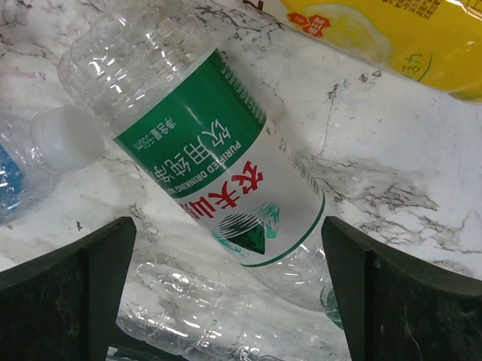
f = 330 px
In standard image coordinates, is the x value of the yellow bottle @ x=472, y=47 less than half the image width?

No

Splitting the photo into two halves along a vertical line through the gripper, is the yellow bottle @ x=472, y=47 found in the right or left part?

Right

